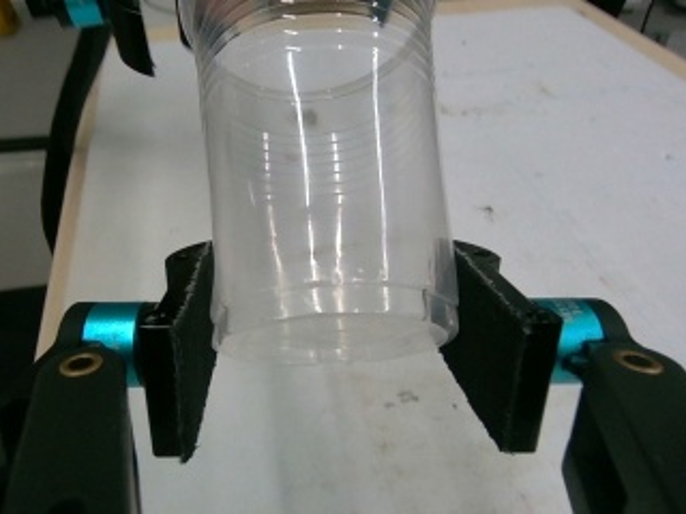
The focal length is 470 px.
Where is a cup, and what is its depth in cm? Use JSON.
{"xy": [333, 292], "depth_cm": 7.8}
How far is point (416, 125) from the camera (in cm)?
8.6
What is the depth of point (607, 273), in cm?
25.9
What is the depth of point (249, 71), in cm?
8.4
